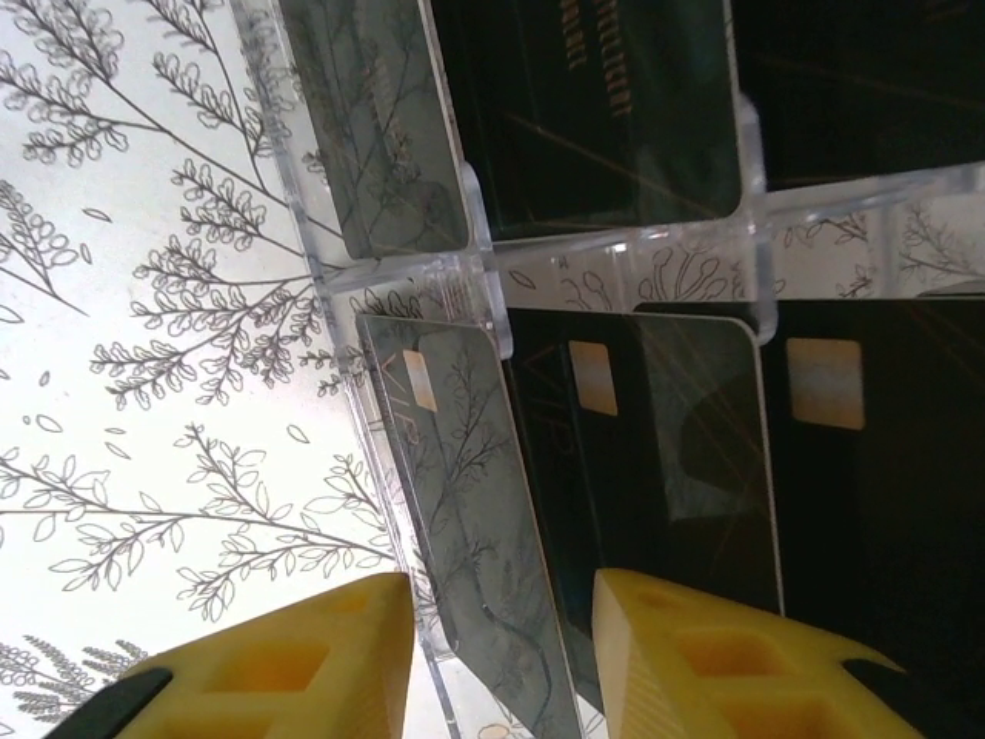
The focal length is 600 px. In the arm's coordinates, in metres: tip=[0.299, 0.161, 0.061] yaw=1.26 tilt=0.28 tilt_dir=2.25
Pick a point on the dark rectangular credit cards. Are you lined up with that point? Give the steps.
Dark rectangular credit cards: at (647, 493)
Spot straight below the gripper: (469, 479)
Error right in the image ≈ 0.020 m
Error up in the image ≈ 0.018 m (measured in the arm's xy plane; from this camera angle, the point appears below the landing spot)
Image right, in the arm's axes = (cos(yaw), sin(yaw)) = (cos(1.26), sin(1.26)) = (0.306, 0.952)
Image up, in the arm's axes = (-sin(yaw), cos(yaw)) = (-0.952, 0.306)
Move = error right × image right + error up × image up = 0.020 × (0.306, 0.952) + 0.018 × (-0.952, 0.306) = (-0.011, 0.025) m
Target = tip + move = (0.299, 0.161) + (-0.011, 0.025) = (0.288, 0.186) m
Length of the move = √((-0.011)² + 0.025²) = 0.027 m
Lined up (within 0.02 m)? 0.027 ≥ 0.02, so no
